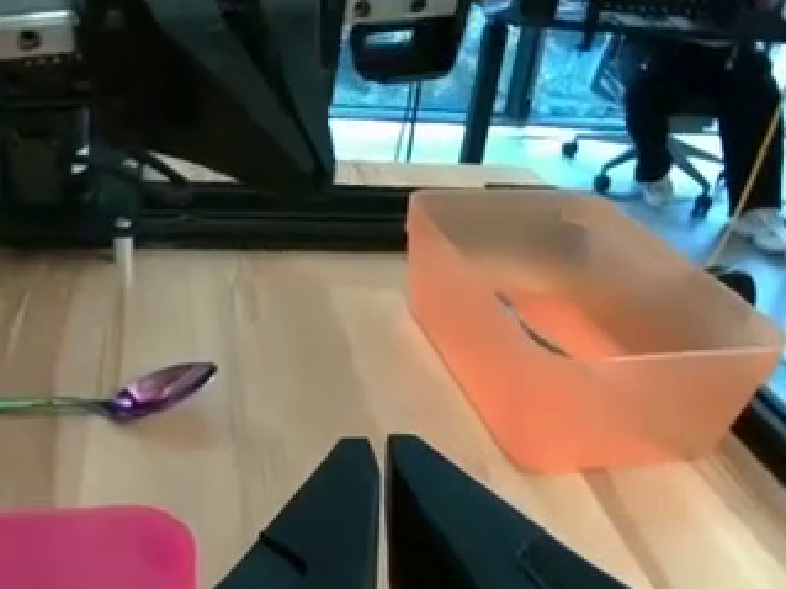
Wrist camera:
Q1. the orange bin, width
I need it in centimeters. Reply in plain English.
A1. Looks like 19.6 centimetres.

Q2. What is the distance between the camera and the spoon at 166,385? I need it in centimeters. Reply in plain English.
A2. 37.6 centimetres from the camera.

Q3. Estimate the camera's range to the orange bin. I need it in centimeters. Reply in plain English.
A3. Looks like 32.6 centimetres.

